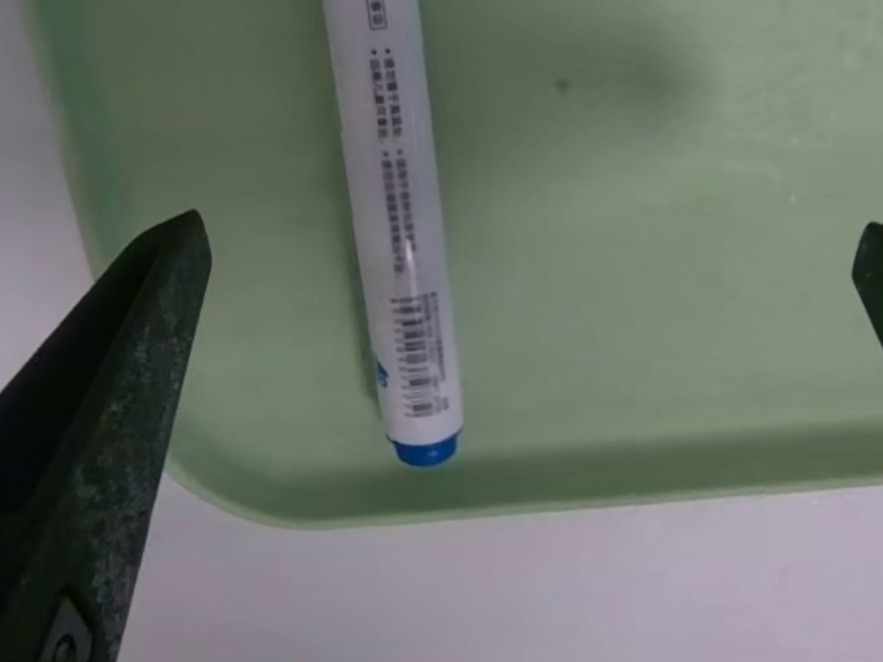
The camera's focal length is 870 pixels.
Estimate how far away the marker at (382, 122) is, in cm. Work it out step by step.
Physical size ≈ 1.5 cm
Edge pixels: (341, 129), (431, 116)
Size in pixels = sqrt((431 - 341)^2 + (129 - 116)^2) = 91 px
Depth = focal length * physical size / size in pixels = 870 * 1.5 / 91 = 14.3 cm
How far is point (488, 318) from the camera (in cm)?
17.8
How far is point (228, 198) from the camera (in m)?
0.166
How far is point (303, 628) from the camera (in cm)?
21.2
